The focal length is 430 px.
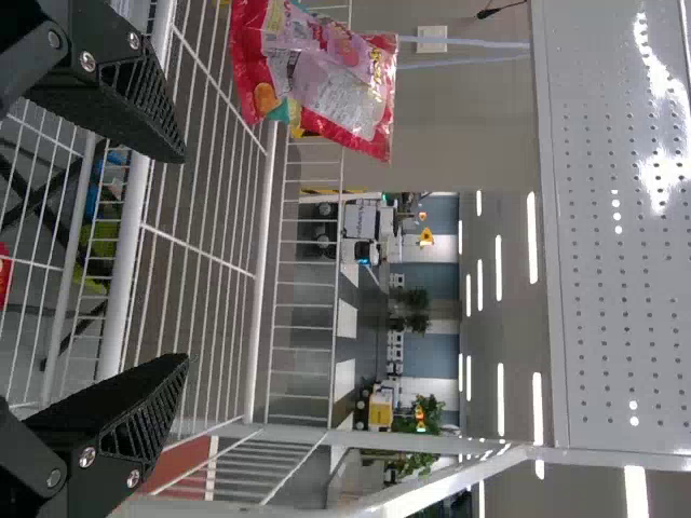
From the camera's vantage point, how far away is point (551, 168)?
0.510m

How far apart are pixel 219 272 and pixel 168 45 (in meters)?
0.213

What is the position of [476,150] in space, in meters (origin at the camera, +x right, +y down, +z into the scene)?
(0.549, -0.462, 1.847)

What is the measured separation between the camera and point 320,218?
4.855 m

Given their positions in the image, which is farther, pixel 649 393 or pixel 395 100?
pixel 395 100

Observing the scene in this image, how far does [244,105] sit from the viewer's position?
0.449 metres

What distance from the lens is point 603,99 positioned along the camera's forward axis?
0.521 m

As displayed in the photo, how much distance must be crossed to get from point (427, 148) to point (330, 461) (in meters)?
5.161

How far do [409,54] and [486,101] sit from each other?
1.223 ft

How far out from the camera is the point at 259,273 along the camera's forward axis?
1.734ft

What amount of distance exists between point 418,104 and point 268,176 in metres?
1.252

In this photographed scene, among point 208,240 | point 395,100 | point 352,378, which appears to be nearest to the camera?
point 208,240

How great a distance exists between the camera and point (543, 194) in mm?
505

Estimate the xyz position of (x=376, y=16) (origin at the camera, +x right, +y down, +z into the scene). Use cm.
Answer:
(10.8, -100.4, 176.4)

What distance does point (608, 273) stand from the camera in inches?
18.85

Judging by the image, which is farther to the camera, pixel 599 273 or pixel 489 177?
pixel 489 177

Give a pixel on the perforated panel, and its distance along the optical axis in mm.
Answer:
(594, 325), 469 mm

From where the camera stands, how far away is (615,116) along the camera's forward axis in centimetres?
51.5
